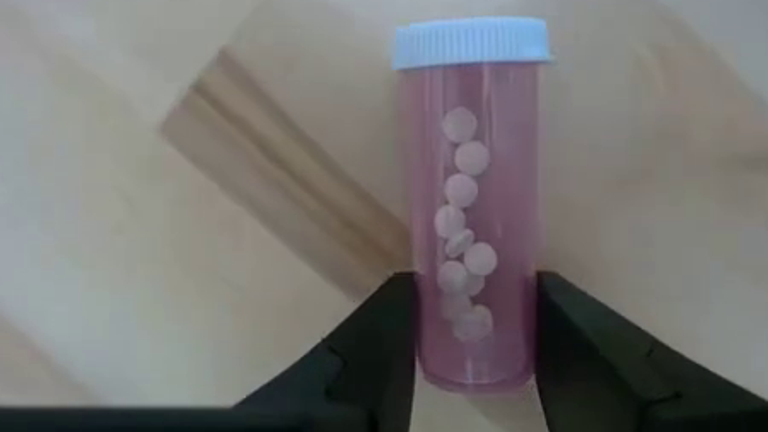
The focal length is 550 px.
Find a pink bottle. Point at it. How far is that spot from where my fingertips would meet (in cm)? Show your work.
Where the fingertips would meet: pixel (471, 296), depth ≈ 10.9 cm
Pink bottle: pixel (468, 60), depth ≈ 8.6 cm
Forward = object depth − fingertip depth = 8.6 − 10.9 = -2.3 cm
Right of the fingertips ≈ -0.3 cm
Down from the fingertips ≈ -4.1 cm
Total distance = √(forward² + right² + down²) = √((-2.3)² + (-0.3)² + (-4.1)²) = 4.7 cm
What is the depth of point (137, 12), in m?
0.116
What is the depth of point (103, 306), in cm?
12.1
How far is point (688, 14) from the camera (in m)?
0.113
